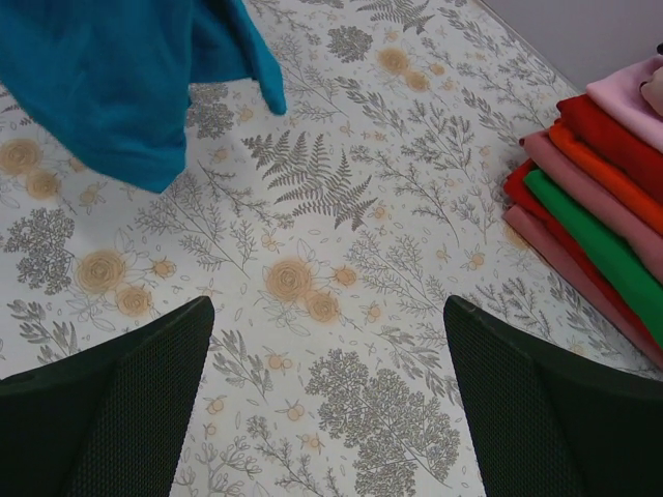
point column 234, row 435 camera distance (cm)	34
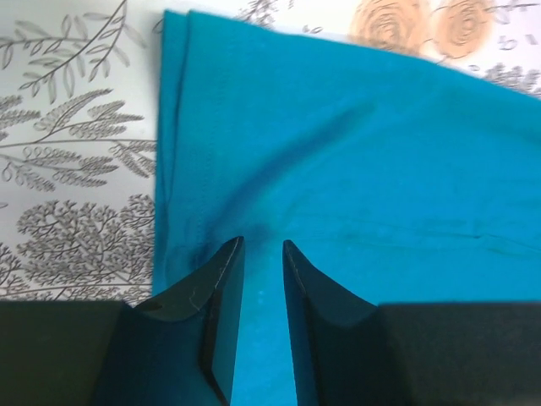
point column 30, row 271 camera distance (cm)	13
